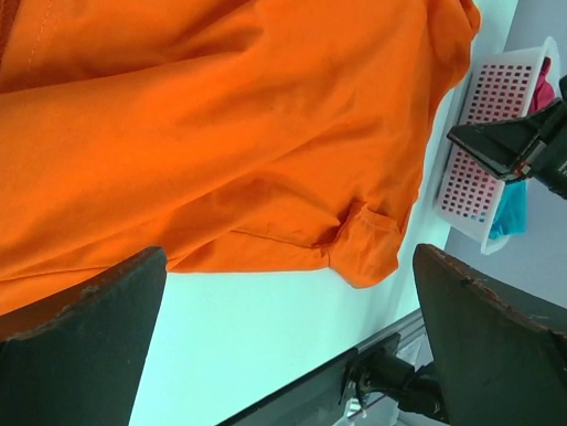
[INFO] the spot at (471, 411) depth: 103 mm
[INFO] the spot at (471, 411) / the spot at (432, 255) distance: 45 mm
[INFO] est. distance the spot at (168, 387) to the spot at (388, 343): 491 mm
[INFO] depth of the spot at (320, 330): 539 mm
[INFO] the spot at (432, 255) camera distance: 132 mm
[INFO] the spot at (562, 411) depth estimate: 68 mm
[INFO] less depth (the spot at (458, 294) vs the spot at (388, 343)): The spot at (458, 294)
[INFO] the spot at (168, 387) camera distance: 346 mm
